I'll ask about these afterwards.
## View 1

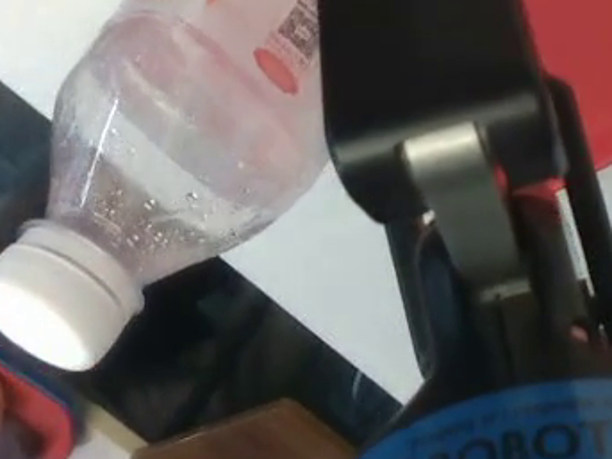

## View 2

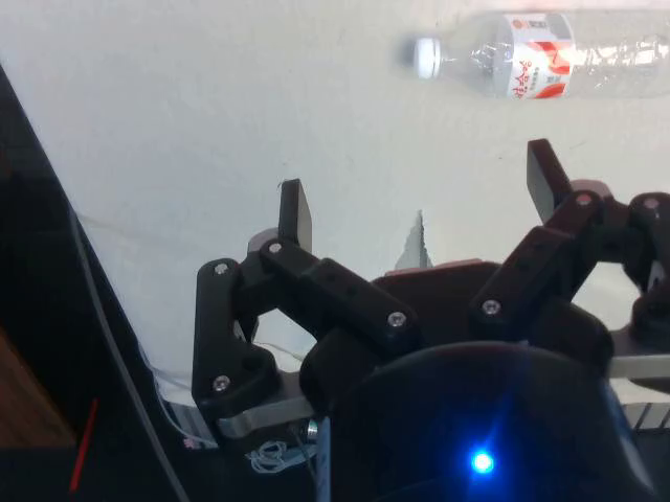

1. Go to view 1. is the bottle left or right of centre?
left
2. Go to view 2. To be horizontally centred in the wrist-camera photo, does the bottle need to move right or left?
left
